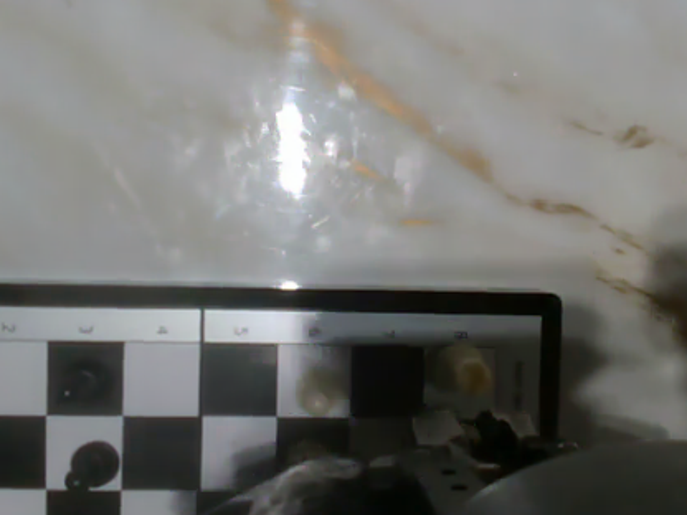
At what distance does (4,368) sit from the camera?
22.2 centimetres

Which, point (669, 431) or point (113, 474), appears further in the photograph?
point (669, 431)

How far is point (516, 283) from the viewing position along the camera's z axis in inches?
9.61

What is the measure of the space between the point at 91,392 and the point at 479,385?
0.386ft

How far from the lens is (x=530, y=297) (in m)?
0.23

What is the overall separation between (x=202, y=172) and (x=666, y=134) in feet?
0.49

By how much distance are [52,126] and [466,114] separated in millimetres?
131

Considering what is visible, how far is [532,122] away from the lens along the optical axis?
24.2cm

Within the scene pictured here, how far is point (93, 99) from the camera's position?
0.23m

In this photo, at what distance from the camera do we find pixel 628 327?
24.6 centimetres

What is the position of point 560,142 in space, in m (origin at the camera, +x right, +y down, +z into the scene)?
(0.070, -0.037, 0.243)

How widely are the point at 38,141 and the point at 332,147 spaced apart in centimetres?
9.2

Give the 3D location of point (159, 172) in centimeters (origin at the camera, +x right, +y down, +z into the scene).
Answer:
(-5.8, -2.7, 23.7)

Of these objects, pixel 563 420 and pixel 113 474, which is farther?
pixel 563 420

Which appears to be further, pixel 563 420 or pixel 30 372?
pixel 563 420

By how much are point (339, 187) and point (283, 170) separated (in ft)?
0.06

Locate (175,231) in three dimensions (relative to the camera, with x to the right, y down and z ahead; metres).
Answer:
(-0.053, -0.008, 0.238)

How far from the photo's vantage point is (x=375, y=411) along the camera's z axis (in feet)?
0.75

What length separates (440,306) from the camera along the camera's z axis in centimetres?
22.8

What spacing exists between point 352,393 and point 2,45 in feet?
0.50

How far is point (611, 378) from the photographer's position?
24.7 cm
